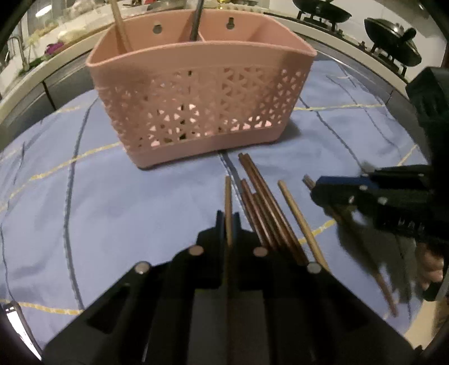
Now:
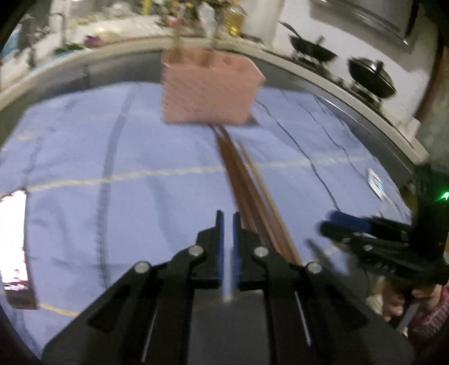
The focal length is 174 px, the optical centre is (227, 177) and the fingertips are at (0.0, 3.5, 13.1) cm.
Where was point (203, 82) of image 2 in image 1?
[188, 70]
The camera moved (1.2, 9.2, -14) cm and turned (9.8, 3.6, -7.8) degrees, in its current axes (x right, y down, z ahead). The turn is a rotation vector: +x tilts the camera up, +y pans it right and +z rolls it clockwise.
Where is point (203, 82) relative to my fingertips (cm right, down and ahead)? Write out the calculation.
Same point in image 1: (188, 70)
Lens distortion: too large to triangulate
Depth ≈ 23.1 cm
Right of the camera ≈ -3.6 cm
Down from the camera ≈ -14.2 cm
Offset = (right, down, depth) − fingertips = (-3.6, -14.2, 23.1) − (0.0, 3.5, 13.1) = (-3.6, -17.7, 10.0) cm
Between the fingers? no
